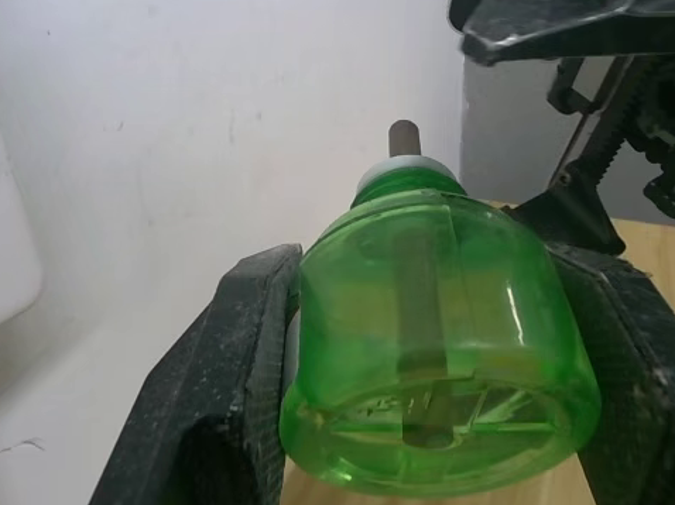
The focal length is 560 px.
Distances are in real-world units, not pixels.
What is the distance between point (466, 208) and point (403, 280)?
1.6 centimetres

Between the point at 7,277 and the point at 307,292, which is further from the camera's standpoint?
the point at 7,277

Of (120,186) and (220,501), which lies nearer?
(220,501)

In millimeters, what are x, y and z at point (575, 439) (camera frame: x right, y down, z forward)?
(31, 25, 73)

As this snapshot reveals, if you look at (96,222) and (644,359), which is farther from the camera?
(96,222)

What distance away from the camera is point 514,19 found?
7.0 cm

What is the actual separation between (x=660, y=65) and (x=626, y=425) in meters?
0.090

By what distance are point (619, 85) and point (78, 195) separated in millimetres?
213

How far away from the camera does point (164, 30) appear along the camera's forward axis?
0.889ft

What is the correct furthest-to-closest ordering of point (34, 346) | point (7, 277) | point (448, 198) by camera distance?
point (34, 346) > point (7, 277) > point (448, 198)

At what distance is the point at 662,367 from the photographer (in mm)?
60

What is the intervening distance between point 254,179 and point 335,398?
301mm

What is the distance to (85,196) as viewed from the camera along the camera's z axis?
248mm

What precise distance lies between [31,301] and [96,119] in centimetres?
8.7

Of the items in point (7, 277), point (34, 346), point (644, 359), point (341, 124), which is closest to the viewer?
point (644, 359)

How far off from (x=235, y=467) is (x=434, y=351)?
2.5 cm

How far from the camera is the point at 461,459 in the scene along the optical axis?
0.077m

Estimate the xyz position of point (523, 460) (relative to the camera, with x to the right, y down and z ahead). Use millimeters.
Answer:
(25, 28, 77)

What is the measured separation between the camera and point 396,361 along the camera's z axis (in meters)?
0.065

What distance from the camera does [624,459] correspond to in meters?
0.065

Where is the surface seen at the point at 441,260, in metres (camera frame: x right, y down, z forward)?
(0.014, 0.001, 0.073)

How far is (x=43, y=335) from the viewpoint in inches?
9.50

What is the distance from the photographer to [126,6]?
0.250 meters
